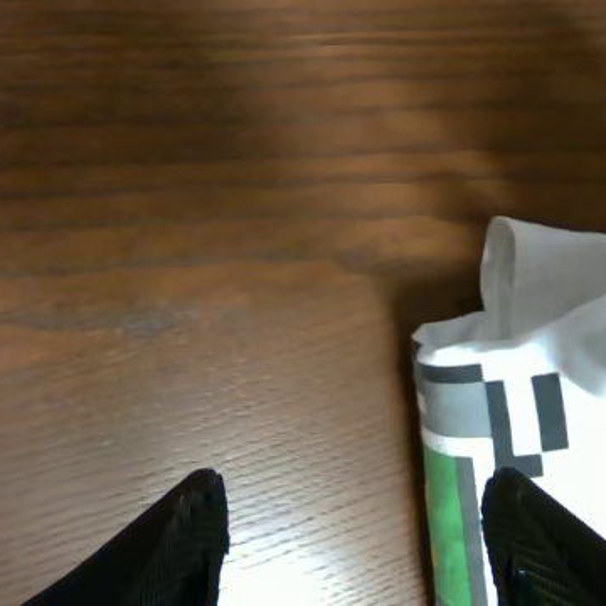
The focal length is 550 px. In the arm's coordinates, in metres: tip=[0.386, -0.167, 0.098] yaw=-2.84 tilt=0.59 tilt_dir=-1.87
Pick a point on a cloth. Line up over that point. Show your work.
Cloth: at (527, 367)
Going straight down, the gripper lands at: (249, 403)
Error right in the image: about 0.078 m
Error up in the image: about 0.016 m
Image right, in the arm's axes = (cos(yaw), sin(yaw)) = (cos(-2.84), sin(-2.84)) = (-0.955, -0.297)
Image up, in the arm's axes = (-sin(yaw), cos(yaw)) = (0.297, -0.955)
Move = error right * image right + error up * image up = 0.078 * (-0.955, -0.297) + 0.016 * (0.297, -0.955) = (-0.070, -0.038) m
New position = tip + move = (0.386, -0.167) + (-0.070, -0.038) = (0.316, -0.205) m
Distance to move = sqrt((-0.070)^2 + (-0.038)^2) = 0.080 m
Lined up before the move (within 0.02 m)? 0.080 >= 0.02, so no
